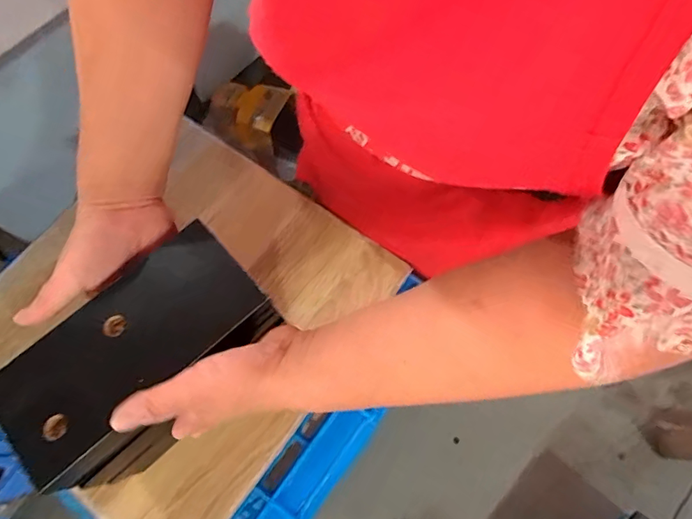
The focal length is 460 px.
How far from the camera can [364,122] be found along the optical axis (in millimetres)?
224

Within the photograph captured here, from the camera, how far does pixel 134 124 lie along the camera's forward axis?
310mm

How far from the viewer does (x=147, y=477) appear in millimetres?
434

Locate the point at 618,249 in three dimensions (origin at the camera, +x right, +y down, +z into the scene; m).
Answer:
(0.108, -0.004, 0.188)

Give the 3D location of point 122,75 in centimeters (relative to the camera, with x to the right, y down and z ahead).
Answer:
(-14.2, -11.8, 28.6)

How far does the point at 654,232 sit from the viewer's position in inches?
6.71

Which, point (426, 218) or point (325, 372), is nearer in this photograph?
point (325, 372)

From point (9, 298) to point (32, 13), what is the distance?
297 mm

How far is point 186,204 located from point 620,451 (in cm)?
109.4

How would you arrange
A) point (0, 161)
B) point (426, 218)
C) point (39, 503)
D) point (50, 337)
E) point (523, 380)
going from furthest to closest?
point (39, 503), point (0, 161), point (426, 218), point (50, 337), point (523, 380)

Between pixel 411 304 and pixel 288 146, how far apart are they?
0.94m

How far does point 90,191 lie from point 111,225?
1.05 inches

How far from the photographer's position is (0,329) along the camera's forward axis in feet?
1.57

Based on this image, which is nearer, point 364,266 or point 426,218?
point 426,218

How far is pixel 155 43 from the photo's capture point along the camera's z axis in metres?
0.29

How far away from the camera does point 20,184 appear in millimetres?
1001

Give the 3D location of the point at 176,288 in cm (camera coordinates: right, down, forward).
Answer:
(-12.7, 2.1, 34.0)

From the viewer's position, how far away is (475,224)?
371 mm

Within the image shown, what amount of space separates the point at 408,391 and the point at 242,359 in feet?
0.34

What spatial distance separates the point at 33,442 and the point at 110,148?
0.657 feet

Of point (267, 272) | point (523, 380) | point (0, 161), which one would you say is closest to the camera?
point (523, 380)

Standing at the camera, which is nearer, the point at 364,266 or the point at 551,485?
the point at 364,266

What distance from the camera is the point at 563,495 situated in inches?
42.59
